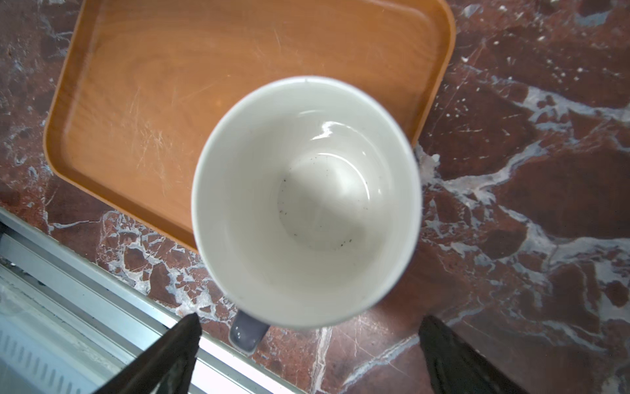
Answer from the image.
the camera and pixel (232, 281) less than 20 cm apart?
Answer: Yes.
